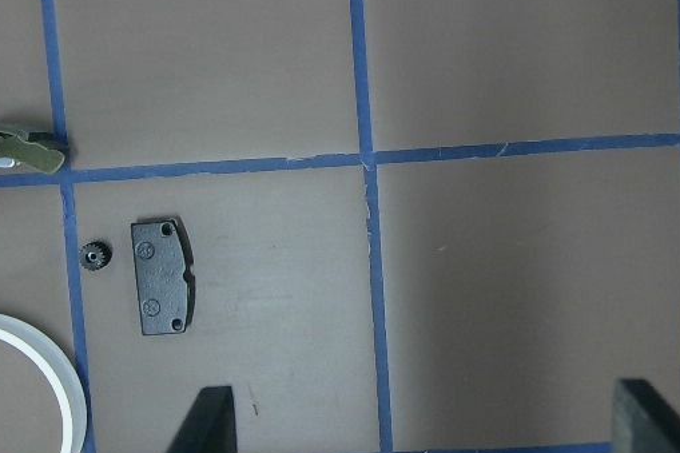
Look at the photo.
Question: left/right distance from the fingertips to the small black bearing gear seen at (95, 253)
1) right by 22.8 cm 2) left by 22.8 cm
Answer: 2) left by 22.8 cm

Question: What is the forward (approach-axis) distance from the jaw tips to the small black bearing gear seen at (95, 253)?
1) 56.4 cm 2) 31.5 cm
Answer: 2) 31.5 cm

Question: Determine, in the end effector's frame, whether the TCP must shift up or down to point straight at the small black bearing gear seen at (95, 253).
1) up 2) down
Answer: 2) down

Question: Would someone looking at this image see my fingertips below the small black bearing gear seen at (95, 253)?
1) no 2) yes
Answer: 2) yes

